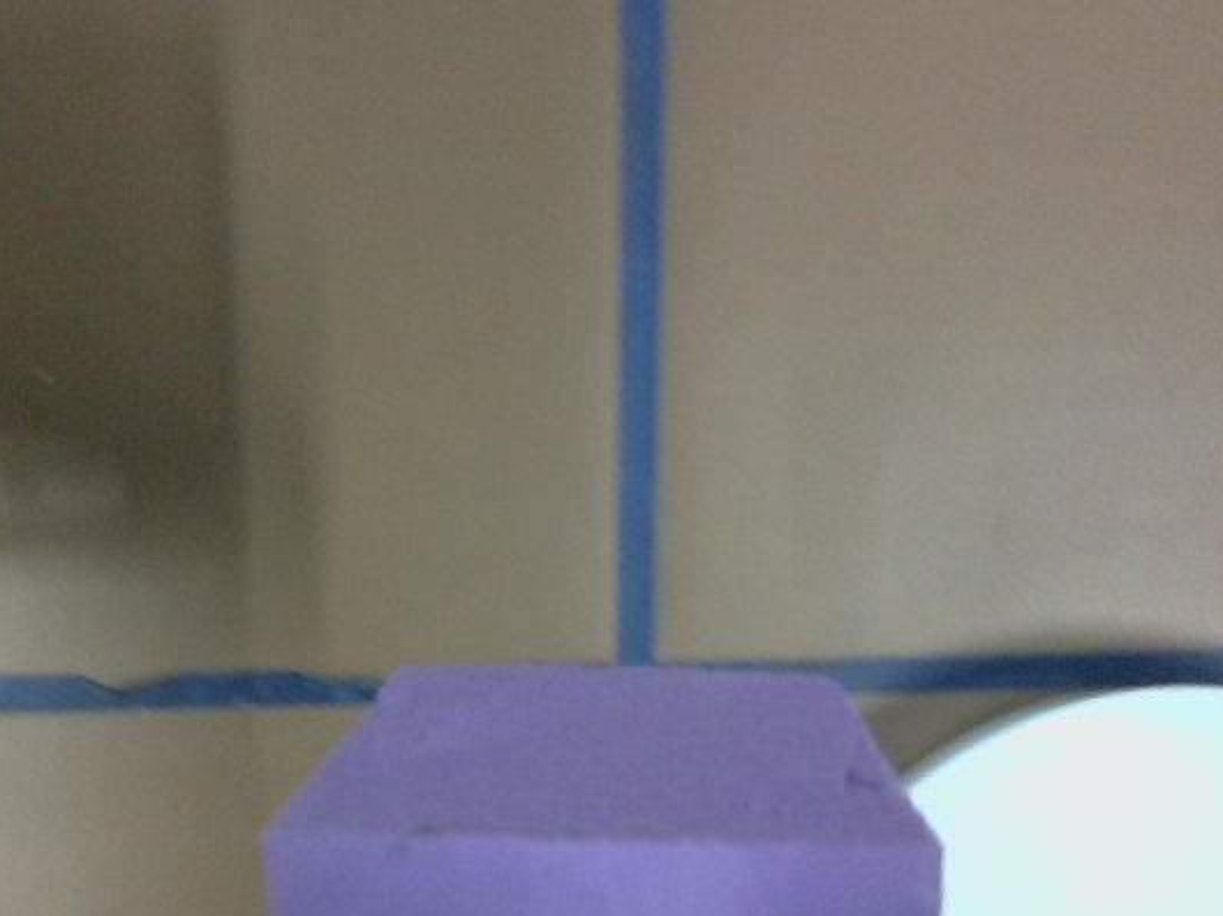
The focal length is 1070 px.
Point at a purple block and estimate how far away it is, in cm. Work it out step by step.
Pixel: (604, 903)
Edges: (269, 888), (939, 888)
Size in pixels = 939 - 269 = 670 px
Real size ≈ 6.3 cm
Distance from the camera = focal length * real size / size in pixels = 1070 * 6.3 / 670 = 10.1 cm
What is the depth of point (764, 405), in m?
0.24
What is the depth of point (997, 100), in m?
0.22
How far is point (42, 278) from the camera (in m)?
0.23
